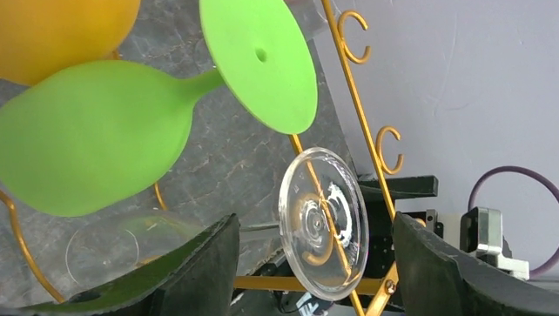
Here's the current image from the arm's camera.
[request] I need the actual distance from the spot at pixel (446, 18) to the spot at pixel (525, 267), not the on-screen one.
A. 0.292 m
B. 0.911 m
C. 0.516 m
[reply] C.
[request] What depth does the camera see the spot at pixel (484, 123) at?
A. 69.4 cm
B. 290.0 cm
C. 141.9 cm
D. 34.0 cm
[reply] A.
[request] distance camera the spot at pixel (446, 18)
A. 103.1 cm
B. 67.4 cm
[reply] B.
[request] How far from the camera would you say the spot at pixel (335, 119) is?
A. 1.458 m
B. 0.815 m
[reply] B.
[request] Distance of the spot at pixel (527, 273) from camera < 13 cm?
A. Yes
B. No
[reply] B.
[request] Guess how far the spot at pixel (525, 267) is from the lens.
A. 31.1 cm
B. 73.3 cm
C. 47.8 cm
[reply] A.
